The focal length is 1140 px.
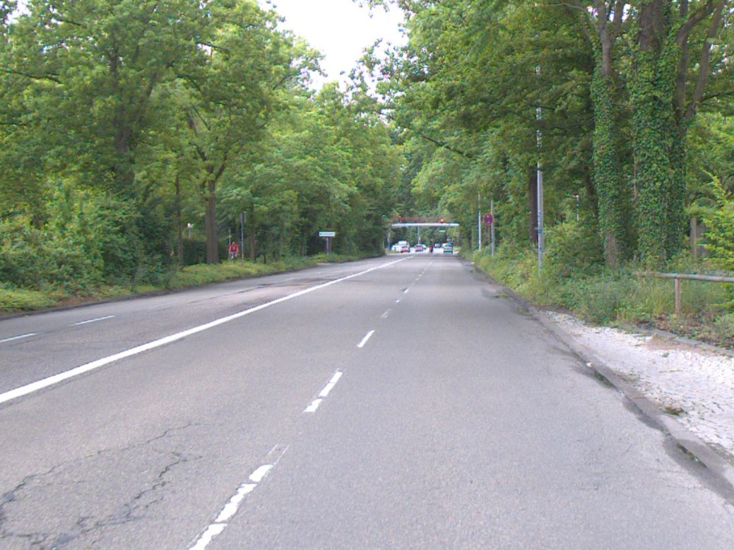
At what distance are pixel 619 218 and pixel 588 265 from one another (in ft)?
5.70

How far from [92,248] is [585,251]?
18.1m

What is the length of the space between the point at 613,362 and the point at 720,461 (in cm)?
604

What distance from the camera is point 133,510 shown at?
6.53m

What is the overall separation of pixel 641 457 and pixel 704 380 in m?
3.78

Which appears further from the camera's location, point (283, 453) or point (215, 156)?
point (215, 156)

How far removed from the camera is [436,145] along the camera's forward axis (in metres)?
60.9

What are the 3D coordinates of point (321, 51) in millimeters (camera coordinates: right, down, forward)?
(-2202, -10340, 55402)

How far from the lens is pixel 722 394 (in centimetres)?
1050

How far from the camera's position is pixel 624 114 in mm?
24383

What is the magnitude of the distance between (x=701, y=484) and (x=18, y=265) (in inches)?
1060

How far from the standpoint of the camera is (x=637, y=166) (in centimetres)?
2163

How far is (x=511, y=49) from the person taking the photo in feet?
87.1

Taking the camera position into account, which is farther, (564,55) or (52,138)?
(52,138)

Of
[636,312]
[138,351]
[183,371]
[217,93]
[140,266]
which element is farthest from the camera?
[217,93]

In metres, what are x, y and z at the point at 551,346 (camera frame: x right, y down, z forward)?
(2.58, 0.95, 15.82)

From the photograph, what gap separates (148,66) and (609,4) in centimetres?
2050

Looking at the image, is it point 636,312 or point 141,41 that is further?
point 141,41

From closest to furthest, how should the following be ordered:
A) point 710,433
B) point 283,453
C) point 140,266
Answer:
point 283,453
point 710,433
point 140,266

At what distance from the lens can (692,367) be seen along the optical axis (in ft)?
41.1

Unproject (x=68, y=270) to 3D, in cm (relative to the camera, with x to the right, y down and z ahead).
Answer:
(-895, -15, 3508)

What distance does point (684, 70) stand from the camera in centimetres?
2495

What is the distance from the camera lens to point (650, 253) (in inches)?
838
